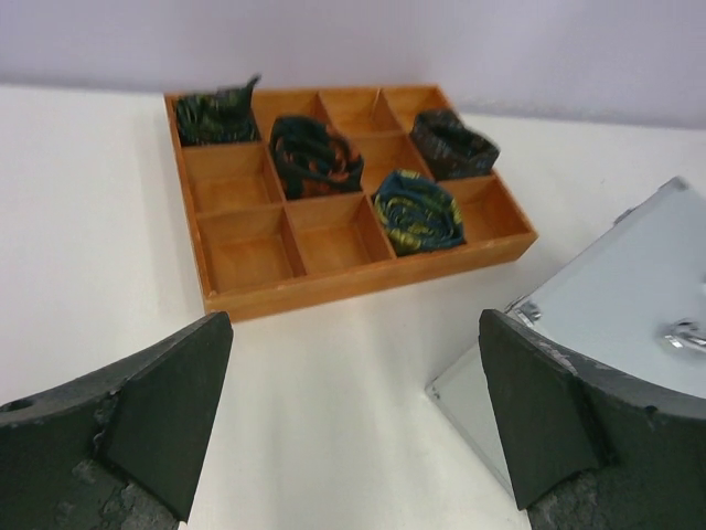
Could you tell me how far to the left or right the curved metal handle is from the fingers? 20.7 centimetres right
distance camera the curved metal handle roughly 26.6 centimetres
